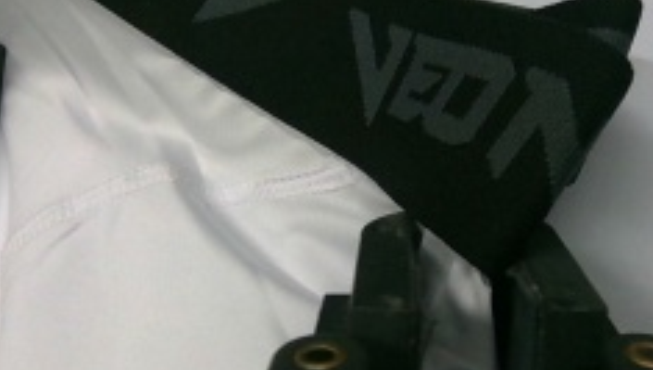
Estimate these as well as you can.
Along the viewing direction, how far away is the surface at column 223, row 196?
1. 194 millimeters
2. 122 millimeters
2
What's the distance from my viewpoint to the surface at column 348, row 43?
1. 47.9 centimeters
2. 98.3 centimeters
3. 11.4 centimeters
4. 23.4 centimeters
3
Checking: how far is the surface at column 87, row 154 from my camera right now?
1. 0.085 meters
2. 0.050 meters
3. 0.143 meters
3
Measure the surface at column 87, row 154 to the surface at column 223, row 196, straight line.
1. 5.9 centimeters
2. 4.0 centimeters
2
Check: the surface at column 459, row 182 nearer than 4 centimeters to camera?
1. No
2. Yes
1
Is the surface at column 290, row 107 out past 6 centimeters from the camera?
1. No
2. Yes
2
